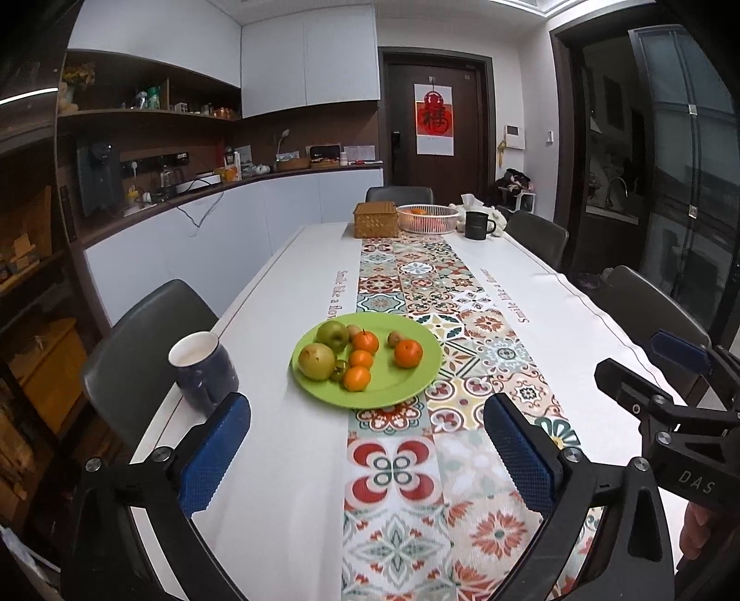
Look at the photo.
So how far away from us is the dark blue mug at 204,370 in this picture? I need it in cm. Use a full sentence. From where the picture was taken, the dark blue mug at 204,370 is about 31.2 cm away.
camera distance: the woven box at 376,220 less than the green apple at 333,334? no
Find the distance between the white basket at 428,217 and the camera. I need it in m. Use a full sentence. From where the picture was taken, the white basket at 428,217 is about 0.986 m away.
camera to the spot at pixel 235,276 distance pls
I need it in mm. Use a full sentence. The spot at pixel 235,276 sits 1538 mm from the camera.
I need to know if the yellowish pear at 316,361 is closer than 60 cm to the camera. yes
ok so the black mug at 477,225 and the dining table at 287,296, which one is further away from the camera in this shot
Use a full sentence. When the black mug at 477,225 and the dining table at 287,296 are compared by camera distance, the farther is the black mug.
